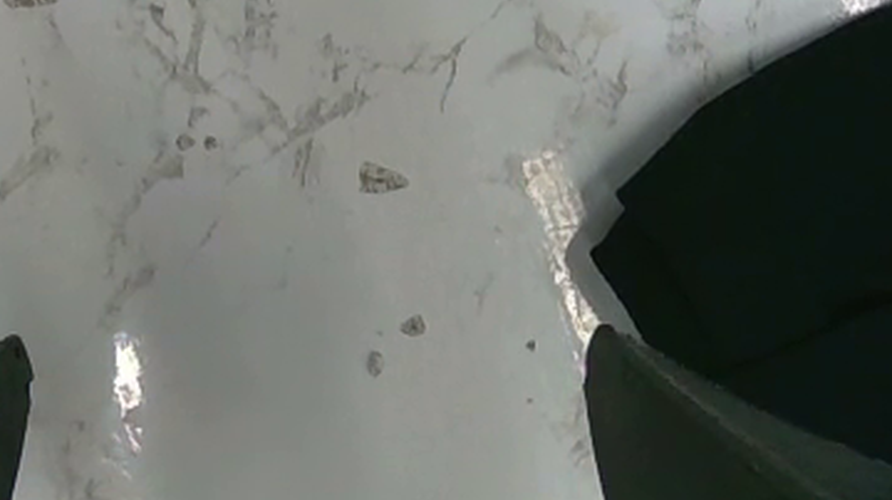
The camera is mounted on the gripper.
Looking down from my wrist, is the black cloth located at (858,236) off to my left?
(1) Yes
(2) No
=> (2) No
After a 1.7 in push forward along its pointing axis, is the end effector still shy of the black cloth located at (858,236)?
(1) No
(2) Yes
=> (2) Yes
